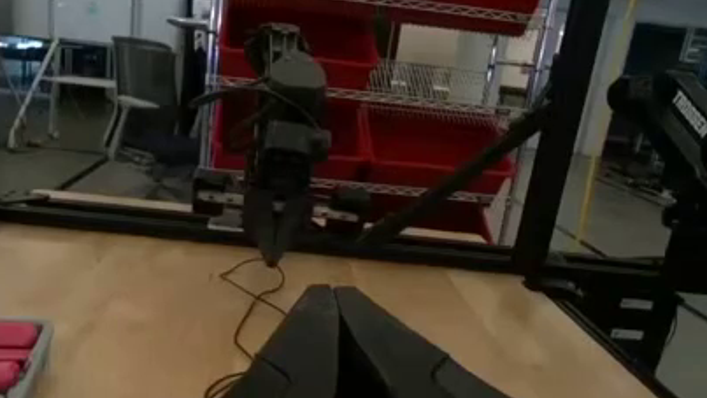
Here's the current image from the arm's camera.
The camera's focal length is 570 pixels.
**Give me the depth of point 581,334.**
roughly 645 millimeters

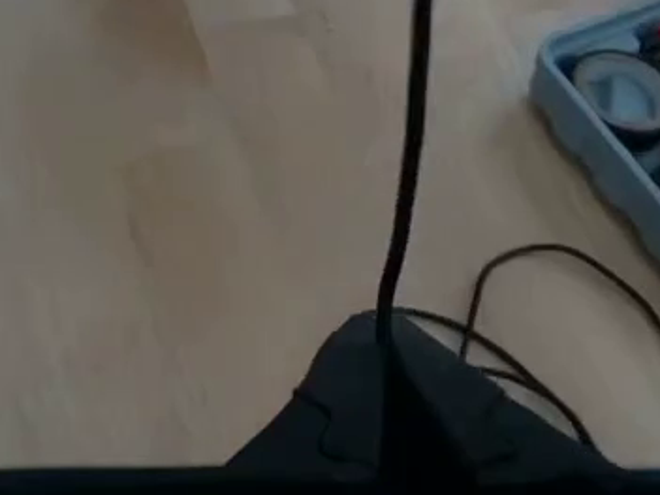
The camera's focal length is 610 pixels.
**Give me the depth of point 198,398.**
roughly 178 millimeters

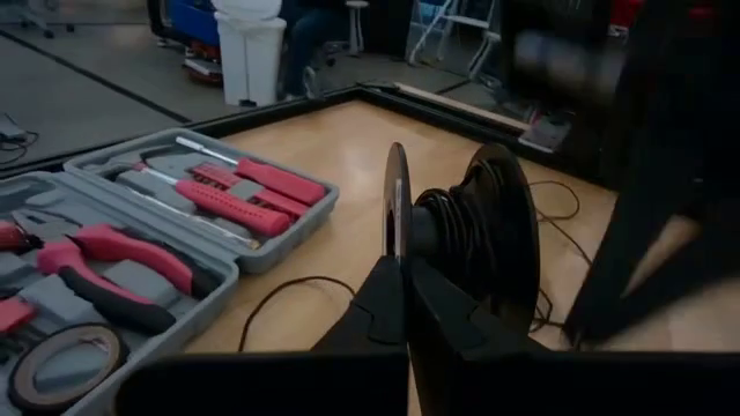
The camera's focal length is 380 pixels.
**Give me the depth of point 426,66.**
roughly 4027 millimeters

